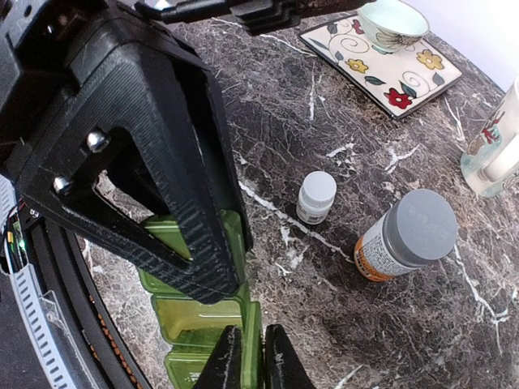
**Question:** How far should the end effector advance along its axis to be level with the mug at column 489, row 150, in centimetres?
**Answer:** Roughly 16.3 centimetres

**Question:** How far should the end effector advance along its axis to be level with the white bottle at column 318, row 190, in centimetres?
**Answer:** Roughly 14.6 centimetres

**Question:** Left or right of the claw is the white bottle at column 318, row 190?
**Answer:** Right

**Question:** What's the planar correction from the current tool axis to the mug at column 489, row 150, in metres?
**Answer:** Right 0.259 metres and up 0.035 metres

